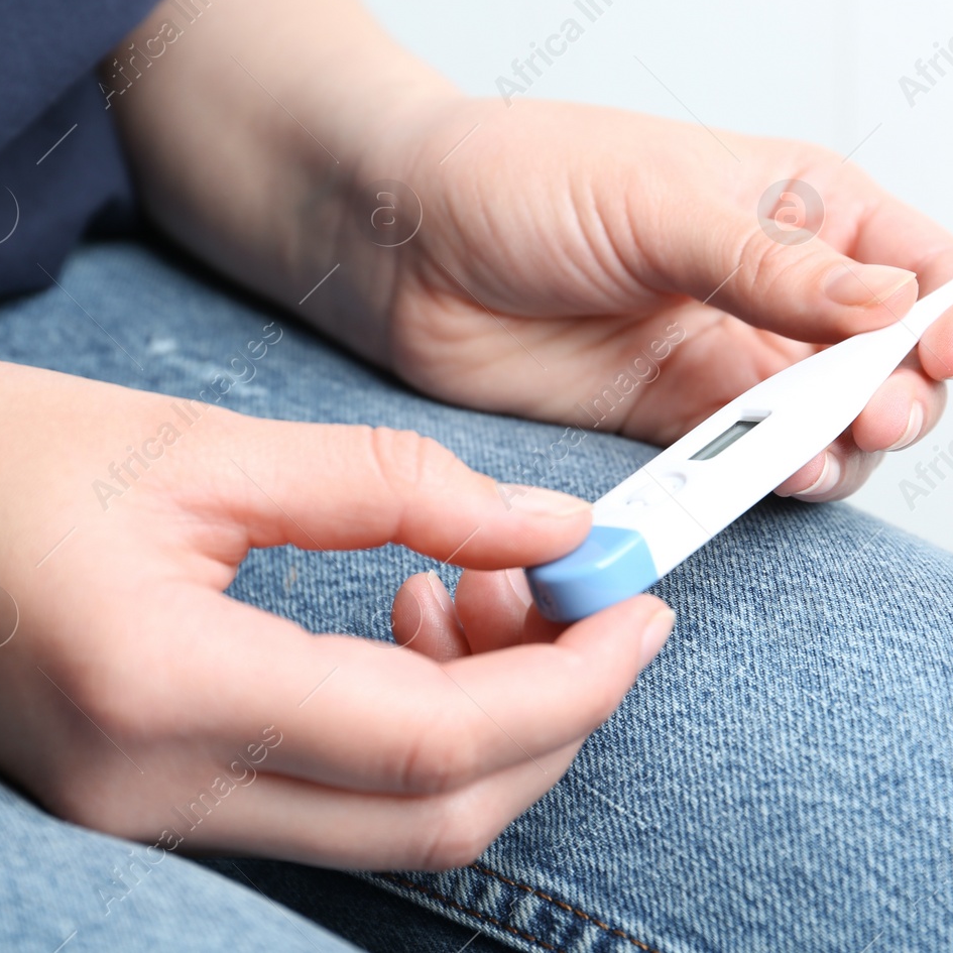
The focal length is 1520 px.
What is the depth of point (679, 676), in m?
0.302
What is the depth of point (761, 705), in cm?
29.5
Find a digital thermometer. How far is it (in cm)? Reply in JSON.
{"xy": [731, 463], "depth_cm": 29.8}
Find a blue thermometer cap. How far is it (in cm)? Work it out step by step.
Position in the image: (594, 574)
Edges: (533, 602), (650, 550)
Span in the image = √((650 - 533)² + (602 - 550)²) = 128 px
Physical span ≈ 2.3 cm
Distance = focal length × physical span / span in the image = 1520 × 2.3 / 128 = 27.3 cm
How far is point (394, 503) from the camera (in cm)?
26.5
